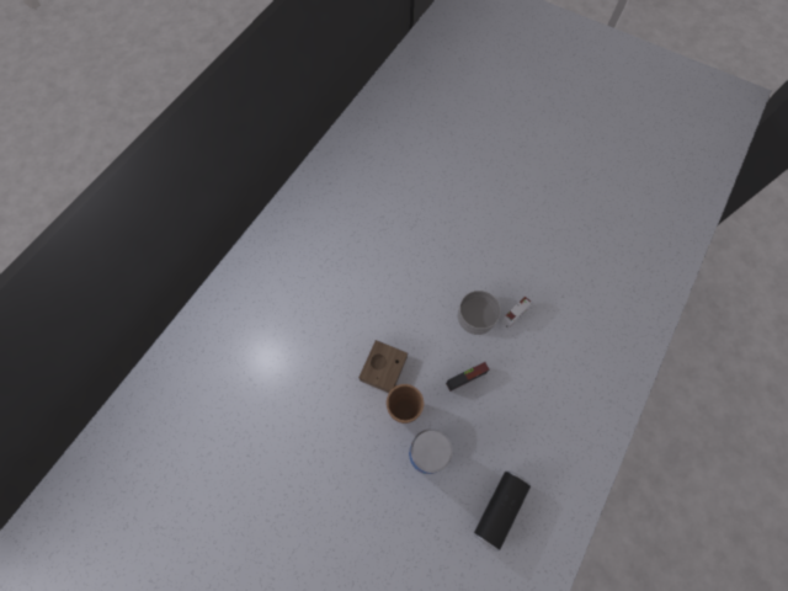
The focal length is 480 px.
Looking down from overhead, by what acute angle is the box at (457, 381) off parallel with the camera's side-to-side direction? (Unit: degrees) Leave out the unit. 26
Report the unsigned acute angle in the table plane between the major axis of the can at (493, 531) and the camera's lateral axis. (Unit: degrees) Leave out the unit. 58
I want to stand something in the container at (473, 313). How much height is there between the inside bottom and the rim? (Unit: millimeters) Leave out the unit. 44
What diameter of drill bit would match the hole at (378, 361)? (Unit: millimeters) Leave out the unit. 33
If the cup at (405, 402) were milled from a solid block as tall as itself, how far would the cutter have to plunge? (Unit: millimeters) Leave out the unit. 89
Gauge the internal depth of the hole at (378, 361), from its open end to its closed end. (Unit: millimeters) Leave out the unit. 12
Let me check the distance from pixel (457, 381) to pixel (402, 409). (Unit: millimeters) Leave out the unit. 127
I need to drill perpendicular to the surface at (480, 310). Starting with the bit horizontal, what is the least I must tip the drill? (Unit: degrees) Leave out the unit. 90
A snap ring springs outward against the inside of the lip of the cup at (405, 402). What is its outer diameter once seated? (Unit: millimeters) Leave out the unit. 63
